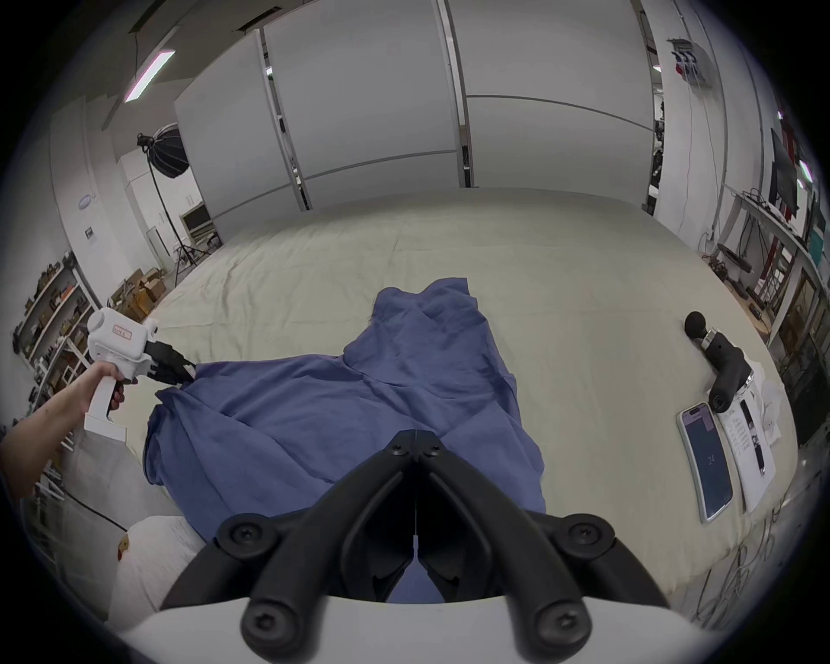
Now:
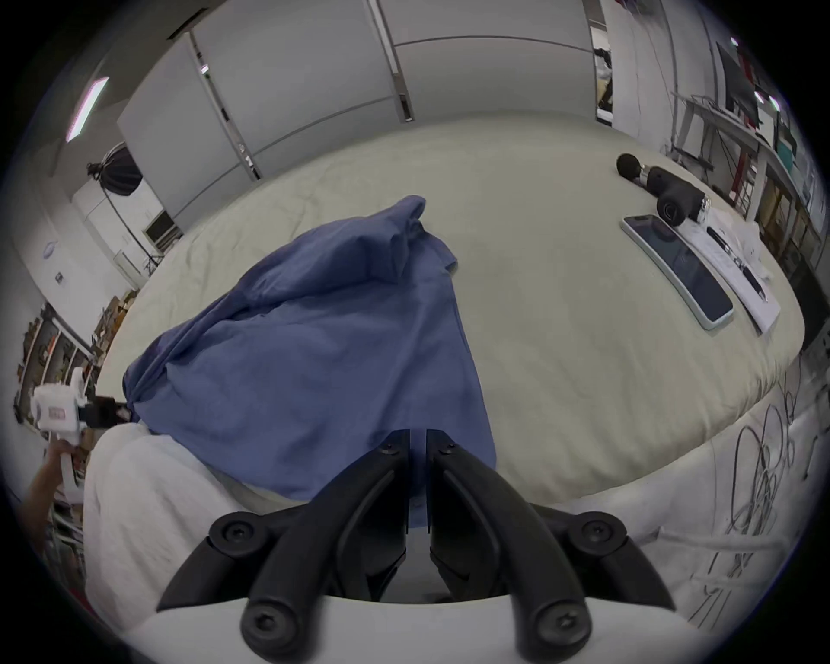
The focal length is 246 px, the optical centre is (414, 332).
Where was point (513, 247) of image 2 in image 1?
[592, 457]
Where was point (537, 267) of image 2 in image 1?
[605, 482]
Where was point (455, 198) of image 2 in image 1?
[547, 370]
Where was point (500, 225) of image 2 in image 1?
[585, 424]
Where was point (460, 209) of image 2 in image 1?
[552, 390]
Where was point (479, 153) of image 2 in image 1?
[565, 286]
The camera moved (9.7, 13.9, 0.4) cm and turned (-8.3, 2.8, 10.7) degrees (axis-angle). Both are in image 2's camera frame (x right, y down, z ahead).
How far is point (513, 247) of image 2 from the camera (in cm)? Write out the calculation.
Match in image 1: (592, 457)
Lens distortion: too large to triangulate
Estimated depth ≈ 20.3 cm
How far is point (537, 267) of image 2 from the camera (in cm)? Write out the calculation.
Match in image 1: (605, 482)
Lens distortion: too large to triangulate
Estimated depth ≈ 18.6 cm
